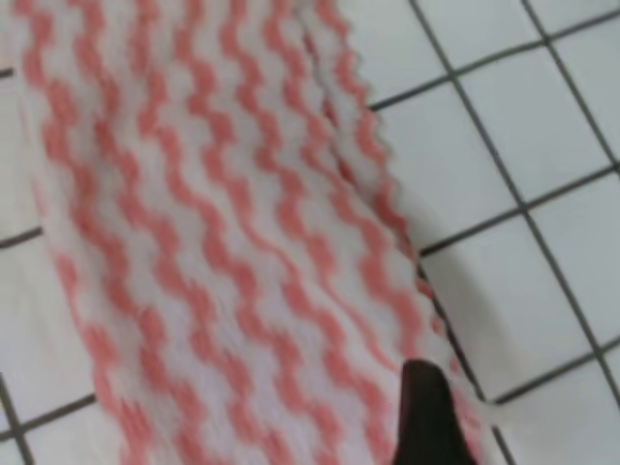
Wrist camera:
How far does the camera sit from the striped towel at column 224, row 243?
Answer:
17.6 centimeters.
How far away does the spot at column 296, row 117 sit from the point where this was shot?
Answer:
18.5 centimeters.
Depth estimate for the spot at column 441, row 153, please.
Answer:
18.8 centimeters.
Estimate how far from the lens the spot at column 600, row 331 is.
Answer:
18.8 centimeters.
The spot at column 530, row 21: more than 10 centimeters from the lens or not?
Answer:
Yes.
